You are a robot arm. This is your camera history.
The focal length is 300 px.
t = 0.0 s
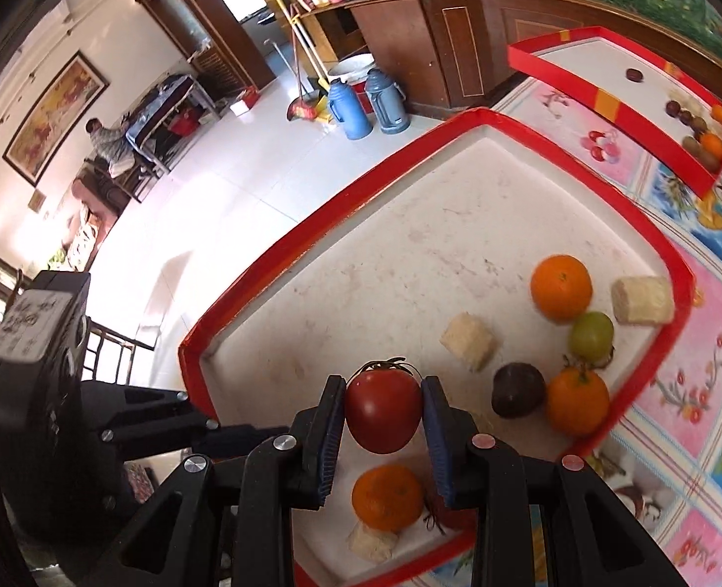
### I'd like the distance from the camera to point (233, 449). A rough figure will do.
It's 14 cm away.

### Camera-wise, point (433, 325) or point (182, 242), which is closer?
Going with point (433, 325).

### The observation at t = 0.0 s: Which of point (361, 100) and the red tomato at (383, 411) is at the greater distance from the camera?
That would be point (361, 100).

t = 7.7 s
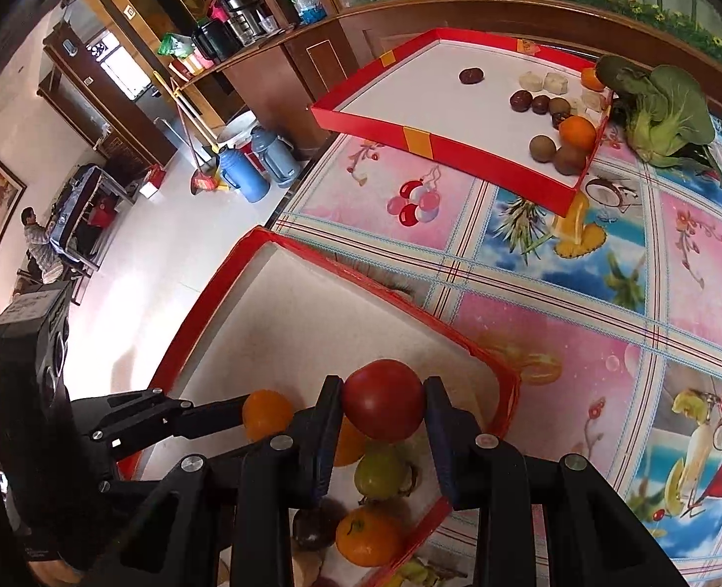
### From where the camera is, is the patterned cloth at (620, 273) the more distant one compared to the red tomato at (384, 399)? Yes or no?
Yes

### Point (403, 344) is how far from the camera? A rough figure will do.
17 cm from the camera.

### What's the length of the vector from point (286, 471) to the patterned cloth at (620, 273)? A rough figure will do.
It comes to 21 cm.

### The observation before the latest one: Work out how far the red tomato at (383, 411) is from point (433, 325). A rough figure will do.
Approximately 8 cm.

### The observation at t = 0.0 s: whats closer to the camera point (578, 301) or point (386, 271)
Point (578, 301), I think.

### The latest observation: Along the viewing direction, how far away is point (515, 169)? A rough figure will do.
About 18 cm.

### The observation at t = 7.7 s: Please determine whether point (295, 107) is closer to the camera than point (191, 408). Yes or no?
No

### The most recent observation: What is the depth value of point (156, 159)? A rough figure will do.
It's roughly 260 cm from the lens.

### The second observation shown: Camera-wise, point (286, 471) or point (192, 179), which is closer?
Pretty sure it's point (286, 471).

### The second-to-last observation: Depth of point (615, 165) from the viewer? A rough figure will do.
Roughly 17 cm.

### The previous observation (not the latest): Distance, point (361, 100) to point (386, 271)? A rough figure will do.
The distance is about 158 cm.

